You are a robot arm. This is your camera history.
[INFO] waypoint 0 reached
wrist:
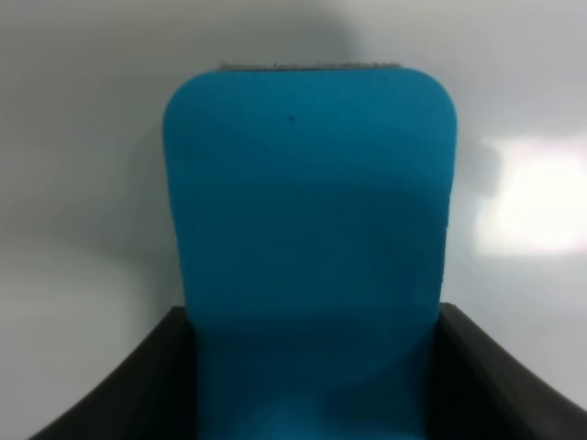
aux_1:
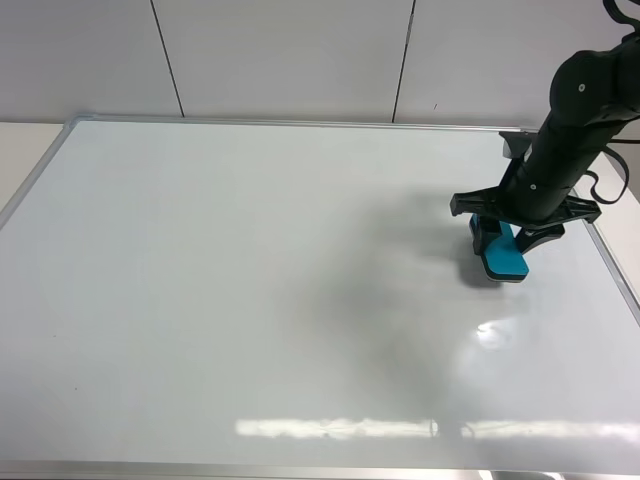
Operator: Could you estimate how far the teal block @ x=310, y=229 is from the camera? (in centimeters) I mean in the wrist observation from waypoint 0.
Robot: 10.2 centimetres
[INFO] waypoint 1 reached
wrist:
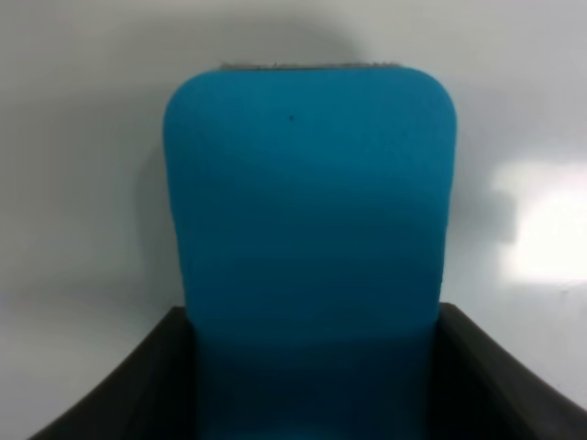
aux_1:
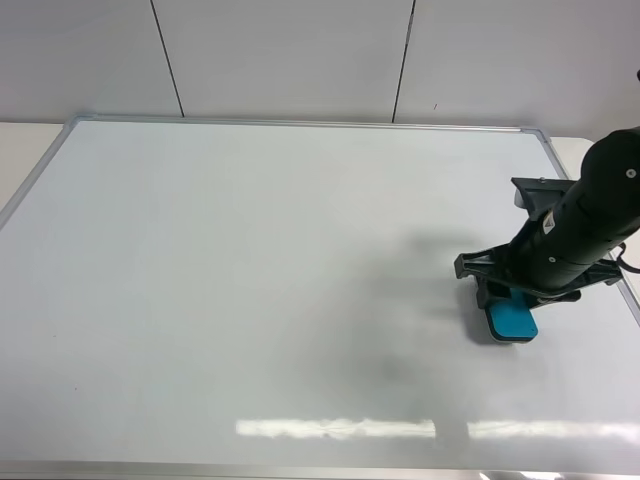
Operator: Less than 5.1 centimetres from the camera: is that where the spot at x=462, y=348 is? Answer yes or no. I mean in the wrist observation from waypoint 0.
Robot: no
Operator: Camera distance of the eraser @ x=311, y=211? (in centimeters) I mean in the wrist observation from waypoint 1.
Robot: 10.4 centimetres
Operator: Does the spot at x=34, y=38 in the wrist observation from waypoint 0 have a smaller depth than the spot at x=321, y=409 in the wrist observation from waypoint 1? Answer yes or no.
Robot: no
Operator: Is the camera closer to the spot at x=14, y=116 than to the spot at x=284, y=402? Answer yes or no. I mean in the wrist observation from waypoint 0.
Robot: no
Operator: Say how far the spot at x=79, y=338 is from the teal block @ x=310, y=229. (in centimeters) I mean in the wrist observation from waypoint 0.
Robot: 11.3 centimetres
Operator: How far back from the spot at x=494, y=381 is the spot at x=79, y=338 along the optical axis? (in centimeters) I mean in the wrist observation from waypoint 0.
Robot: 8.0 centimetres
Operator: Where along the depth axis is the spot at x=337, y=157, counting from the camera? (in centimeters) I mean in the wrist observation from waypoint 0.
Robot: 9.9 centimetres
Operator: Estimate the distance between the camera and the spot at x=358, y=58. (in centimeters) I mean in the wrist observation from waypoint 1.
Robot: 15.6 centimetres
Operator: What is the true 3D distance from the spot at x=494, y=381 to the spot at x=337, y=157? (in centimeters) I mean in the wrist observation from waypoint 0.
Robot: 5.0 centimetres
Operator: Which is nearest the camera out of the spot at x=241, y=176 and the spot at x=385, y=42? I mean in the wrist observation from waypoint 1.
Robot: the spot at x=241, y=176
